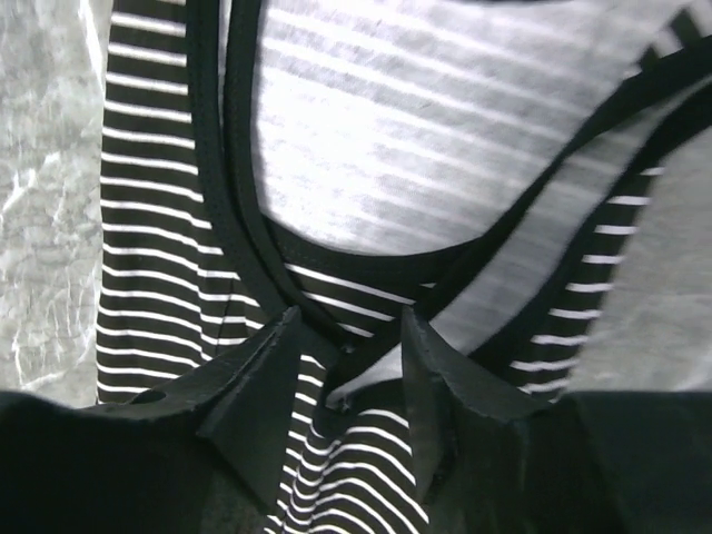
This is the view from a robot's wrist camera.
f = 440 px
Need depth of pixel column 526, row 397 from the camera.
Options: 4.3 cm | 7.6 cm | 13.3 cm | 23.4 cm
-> 7.6 cm
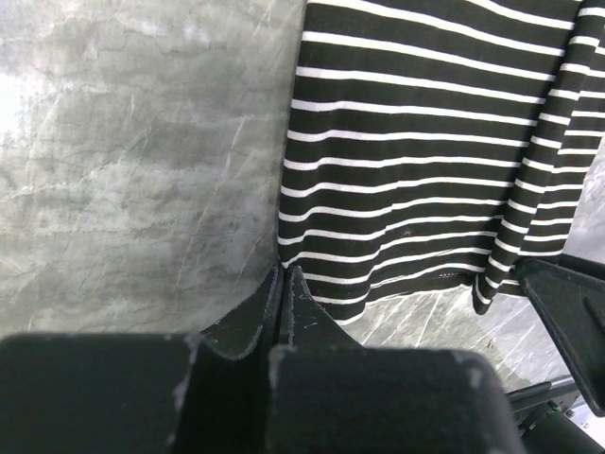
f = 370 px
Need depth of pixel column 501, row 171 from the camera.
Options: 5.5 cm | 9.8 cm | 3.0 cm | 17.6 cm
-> 17.6 cm
